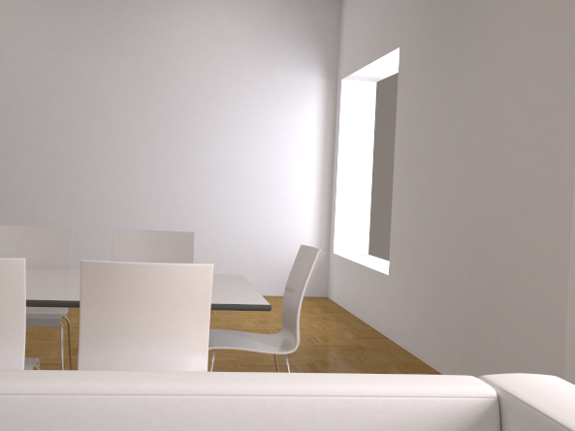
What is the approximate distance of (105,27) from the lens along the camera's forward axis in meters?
9.33

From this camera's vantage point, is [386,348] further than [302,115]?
No

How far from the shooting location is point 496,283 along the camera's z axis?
4.95 m

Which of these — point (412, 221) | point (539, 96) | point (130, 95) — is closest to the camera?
point (539, 96)

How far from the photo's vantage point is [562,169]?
4182 mm

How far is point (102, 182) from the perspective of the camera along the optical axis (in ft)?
30.8

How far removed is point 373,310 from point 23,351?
4.88 metres

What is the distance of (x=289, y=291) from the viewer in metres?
4.40

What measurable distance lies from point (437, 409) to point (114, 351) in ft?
6.03

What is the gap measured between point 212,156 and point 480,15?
4693mm

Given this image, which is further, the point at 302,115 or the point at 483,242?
the point at 302,115

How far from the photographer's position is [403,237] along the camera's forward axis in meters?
6.86

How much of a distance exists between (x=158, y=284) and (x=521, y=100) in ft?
8.27

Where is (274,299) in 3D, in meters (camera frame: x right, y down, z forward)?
(-0.13, 0.92, 9.38)

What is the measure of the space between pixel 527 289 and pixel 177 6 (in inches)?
240

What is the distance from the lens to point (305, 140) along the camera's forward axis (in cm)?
970

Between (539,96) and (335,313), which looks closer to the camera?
(539,96)

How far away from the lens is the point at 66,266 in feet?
16.5

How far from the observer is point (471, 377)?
172 cm

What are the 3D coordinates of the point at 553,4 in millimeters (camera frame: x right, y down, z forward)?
(1366, -1087, 4354)

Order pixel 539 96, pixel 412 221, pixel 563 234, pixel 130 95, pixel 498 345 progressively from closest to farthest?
1. pixel 563 234
2. pixel 539 96
3. pixel 498 345
4. pixel 412 221
5. pixel 130 95

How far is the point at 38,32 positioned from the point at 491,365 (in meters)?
6.38

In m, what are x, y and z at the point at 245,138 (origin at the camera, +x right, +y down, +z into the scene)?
(-0.46, -0.85, 9.60)
